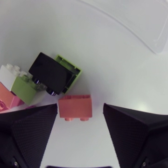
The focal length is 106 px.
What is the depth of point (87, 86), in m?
0.128
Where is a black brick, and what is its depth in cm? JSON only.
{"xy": [49, 73], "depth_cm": 7.6}
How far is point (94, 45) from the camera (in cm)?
12.9
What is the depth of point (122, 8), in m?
0.128
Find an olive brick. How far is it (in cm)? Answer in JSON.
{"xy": [25, 89], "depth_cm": 10.1}
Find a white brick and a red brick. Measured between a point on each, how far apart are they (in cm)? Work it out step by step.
White brick: at (10, 73), depth: about 10.4 cm
Red brick: at (75, 107), depth: about 10.7 cm
Difference across the image: about 8.4 cm
Depth difference = 10.7 - 10.4 = 0.3 cm
Total distance = sqrt(difference across the image^2 + depth difference^2) = sqrt(8.4^2 + 0.3^2) = 8.4 cm
